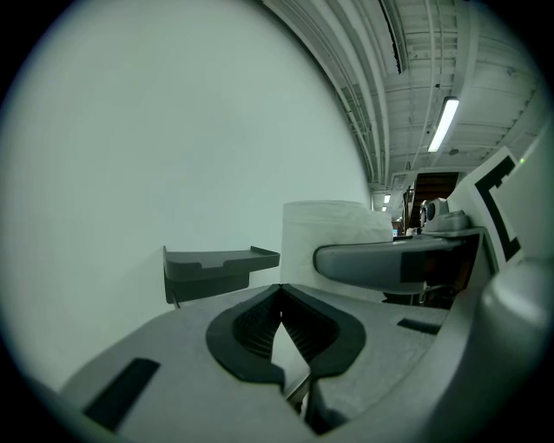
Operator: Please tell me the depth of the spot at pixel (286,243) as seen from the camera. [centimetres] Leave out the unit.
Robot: 11.2
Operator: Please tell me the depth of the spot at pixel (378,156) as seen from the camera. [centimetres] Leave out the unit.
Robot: 185.7
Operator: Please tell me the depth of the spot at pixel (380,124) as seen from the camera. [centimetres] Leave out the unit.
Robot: 123.4
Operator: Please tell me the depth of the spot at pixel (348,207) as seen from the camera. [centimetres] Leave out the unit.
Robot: 9.9
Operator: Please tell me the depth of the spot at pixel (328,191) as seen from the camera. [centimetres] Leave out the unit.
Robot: 67.3
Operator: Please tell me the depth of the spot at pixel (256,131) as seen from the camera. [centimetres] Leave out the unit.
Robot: 30.3
